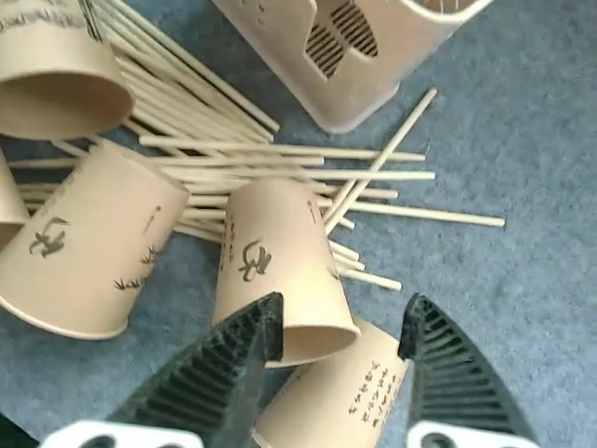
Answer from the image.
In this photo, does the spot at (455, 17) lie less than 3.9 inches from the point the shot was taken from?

No.

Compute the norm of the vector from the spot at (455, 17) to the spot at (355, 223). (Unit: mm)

I'd say 161 millimeters.

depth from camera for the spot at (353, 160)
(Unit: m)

About 0.292 meters.

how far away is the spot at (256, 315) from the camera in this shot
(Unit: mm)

Close to 115 millimeters.

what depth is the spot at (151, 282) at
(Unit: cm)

It's roughly 26.7 centimeters from the lens.

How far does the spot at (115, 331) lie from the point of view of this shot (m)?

0.221 meters.

